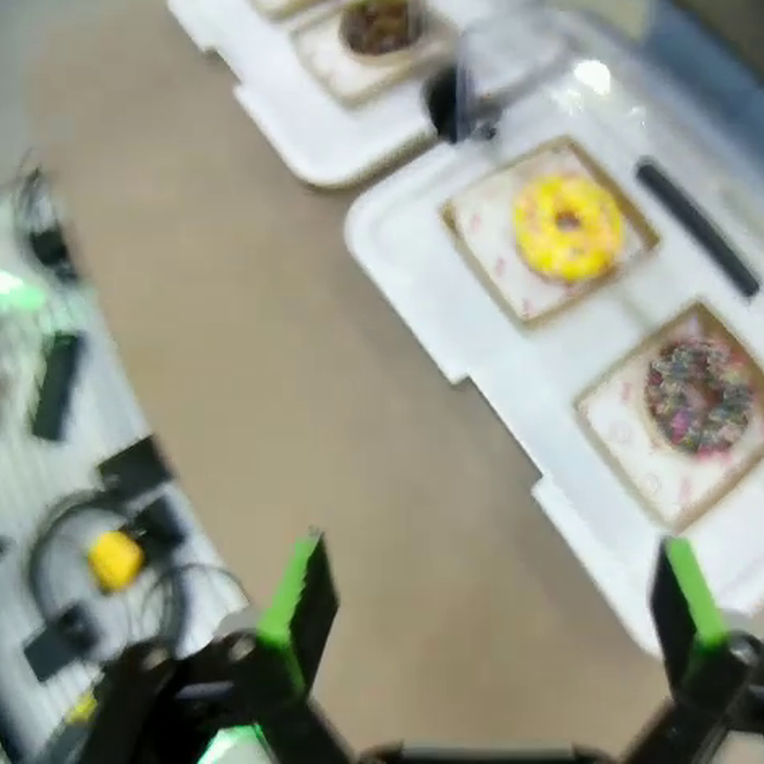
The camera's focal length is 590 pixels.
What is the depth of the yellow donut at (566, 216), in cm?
49.6
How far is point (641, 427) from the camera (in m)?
0.457
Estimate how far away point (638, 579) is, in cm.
42.8
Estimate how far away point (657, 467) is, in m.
0.448
